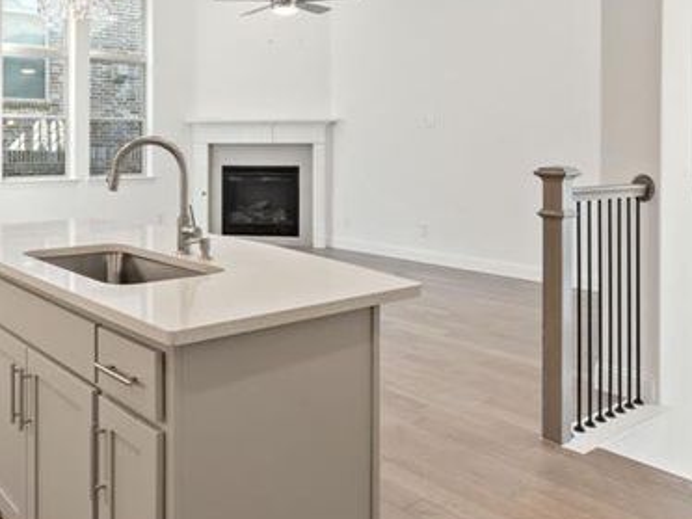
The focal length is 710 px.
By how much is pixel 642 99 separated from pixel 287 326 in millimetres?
3074

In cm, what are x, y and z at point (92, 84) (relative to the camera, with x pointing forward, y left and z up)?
(756, 289, 198)

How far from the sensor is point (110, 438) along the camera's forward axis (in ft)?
5.39

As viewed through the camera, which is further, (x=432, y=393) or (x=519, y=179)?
(x=519, y=179)

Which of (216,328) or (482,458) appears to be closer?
(216,328)

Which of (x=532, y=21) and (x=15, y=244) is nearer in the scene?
(x=15, y=244)

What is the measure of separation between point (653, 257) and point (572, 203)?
2.78 ft

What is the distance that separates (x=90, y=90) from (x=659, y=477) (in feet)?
21.2

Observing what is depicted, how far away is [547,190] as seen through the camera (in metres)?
3.51

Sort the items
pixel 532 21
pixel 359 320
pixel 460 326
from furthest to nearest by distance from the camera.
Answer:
pixel 532 21 > pixel 460 326 > pixel 359 320

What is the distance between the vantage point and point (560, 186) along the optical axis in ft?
11.5

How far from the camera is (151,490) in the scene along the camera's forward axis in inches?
59.8

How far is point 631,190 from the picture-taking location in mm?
4032

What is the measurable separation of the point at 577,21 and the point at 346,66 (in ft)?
8.56

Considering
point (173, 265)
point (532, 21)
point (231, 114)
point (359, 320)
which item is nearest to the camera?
point (359, 320)

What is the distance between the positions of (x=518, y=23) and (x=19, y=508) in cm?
612

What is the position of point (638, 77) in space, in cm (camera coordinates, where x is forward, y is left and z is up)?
(406, -147, 98)

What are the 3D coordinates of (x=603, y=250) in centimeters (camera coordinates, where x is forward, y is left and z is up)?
(401, -123, 9)

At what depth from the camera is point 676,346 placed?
4374 millimetres

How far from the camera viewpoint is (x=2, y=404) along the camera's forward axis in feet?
7.17

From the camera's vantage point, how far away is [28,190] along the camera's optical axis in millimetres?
7104

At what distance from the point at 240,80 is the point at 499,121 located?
310cm

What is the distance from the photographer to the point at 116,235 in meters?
2.60
